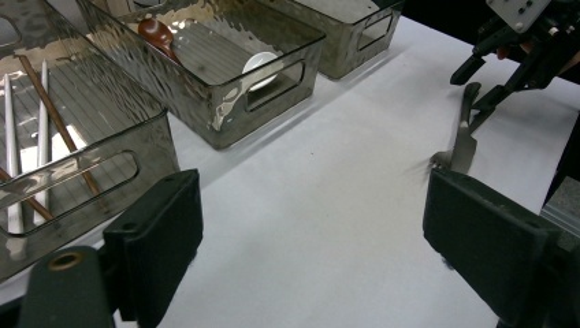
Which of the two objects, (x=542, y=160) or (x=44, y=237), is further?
(x=542, y=160)

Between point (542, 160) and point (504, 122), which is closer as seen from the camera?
point (542, 160)

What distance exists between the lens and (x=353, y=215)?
262 mm

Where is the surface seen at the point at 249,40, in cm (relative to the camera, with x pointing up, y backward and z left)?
(16.9, -40.2, 5.4)

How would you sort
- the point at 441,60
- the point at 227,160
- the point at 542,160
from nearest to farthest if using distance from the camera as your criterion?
the point at 227,160, the point at 542,160, the point at 441,60

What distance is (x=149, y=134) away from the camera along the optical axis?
213 millimetres

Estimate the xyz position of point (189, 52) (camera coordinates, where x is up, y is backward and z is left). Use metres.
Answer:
(0.152, -0.402, 0.136)

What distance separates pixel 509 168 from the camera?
32.1 centimetres

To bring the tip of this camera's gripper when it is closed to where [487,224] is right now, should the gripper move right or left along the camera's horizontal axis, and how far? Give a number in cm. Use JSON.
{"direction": "right", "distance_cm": 3.8}

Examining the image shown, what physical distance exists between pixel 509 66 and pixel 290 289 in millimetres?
501

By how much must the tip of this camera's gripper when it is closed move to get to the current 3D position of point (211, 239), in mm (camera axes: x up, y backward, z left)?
(-52, -120, 71)

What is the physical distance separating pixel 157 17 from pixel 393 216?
0.42 metres

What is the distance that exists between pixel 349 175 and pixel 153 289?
24.2cm

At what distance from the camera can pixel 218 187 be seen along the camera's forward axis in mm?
266

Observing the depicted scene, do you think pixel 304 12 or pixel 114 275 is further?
pixel 304 12

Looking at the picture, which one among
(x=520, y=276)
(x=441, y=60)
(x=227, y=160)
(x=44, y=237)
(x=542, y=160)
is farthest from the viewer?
(x=441, y=60)

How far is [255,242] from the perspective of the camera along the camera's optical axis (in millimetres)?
236

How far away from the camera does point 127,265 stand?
62mm

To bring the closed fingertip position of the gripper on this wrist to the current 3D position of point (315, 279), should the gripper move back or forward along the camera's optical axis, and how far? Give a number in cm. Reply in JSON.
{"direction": "forward", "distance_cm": 10.8}

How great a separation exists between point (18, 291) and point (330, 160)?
0.852 ft

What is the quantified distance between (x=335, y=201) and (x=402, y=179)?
0.254 feet

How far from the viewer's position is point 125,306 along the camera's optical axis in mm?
67

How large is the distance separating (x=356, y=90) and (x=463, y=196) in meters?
0.33

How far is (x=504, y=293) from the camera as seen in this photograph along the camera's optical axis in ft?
0.22

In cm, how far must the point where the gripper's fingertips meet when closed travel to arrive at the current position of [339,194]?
16.7

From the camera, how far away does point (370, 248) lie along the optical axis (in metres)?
0.24

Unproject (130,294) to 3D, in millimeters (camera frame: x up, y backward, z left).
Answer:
(-29, -65, 35)
